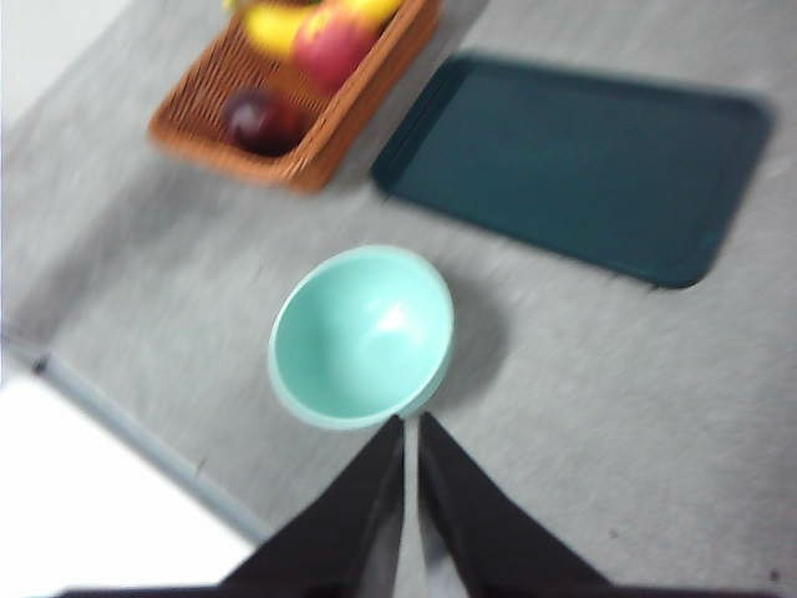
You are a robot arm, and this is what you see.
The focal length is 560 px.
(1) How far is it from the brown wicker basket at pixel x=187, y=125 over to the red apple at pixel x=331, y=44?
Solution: 165 millimeters
